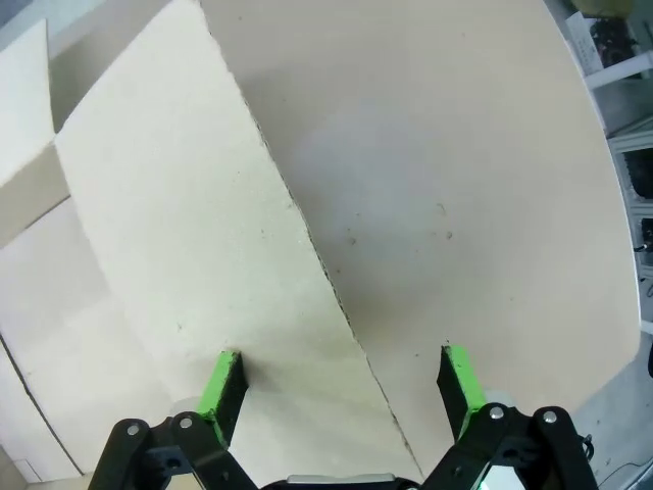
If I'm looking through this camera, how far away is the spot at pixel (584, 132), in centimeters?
The spot at pixel (584, 132) sits about 29.5 centimeters away.

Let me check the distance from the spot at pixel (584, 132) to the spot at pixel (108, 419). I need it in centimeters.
Looks like 54.7 centimeters.

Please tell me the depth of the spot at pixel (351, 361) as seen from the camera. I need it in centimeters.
About 11.9 centimeters.

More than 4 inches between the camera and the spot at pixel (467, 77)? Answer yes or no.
Yes.

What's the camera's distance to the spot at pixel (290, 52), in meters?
Maybe 0.265 meters.

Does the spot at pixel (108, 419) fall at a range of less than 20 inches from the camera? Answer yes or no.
Yes.

